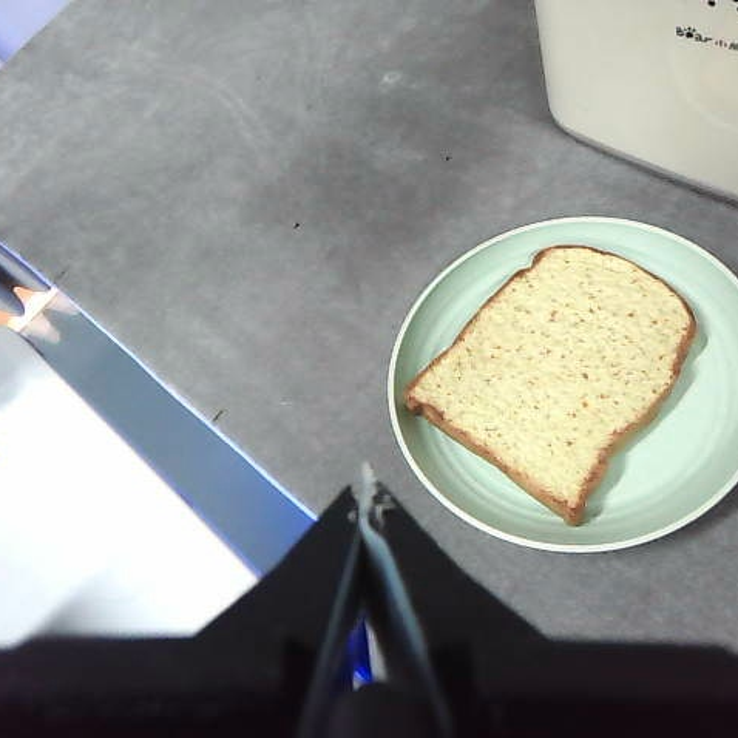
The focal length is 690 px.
The estimated distance from the toaster at pixel (721, 93) to the plate at pixel (684, 462) is 18.3 centimeters.
Width-wise, the bread comes in at 11.1 centimeters.
